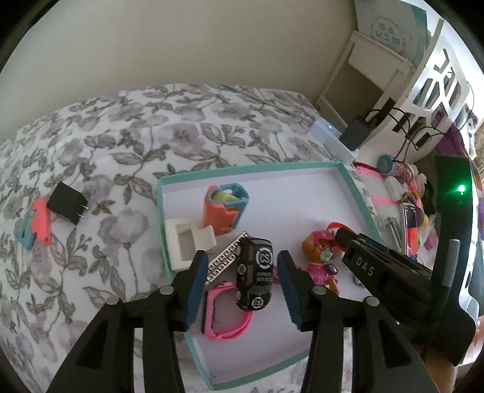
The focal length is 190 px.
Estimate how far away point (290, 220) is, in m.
0.232
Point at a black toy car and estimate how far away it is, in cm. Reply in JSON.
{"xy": [254, 262], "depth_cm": 15.2}
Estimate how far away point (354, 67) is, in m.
0.327
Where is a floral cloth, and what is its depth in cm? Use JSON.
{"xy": [109, 147], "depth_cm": 22.1}
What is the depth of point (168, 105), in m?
0.293
